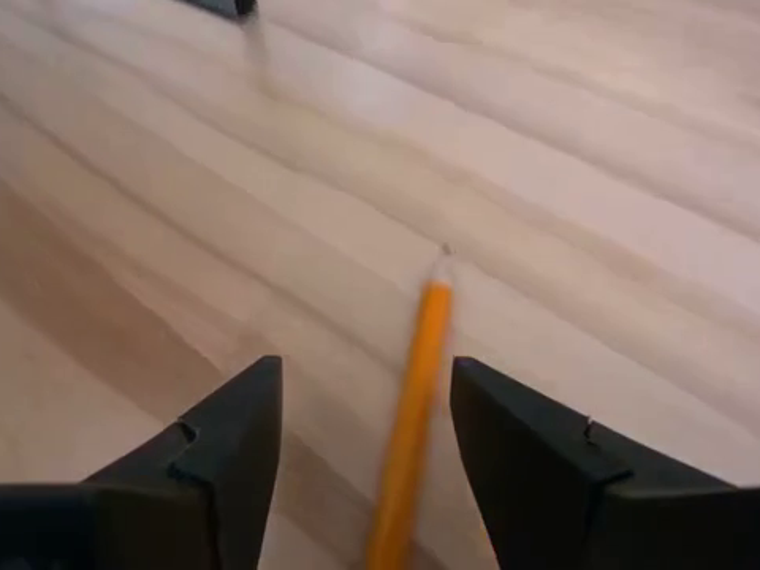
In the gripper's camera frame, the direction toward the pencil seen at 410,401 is down.
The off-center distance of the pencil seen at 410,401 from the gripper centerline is 10 mm right.
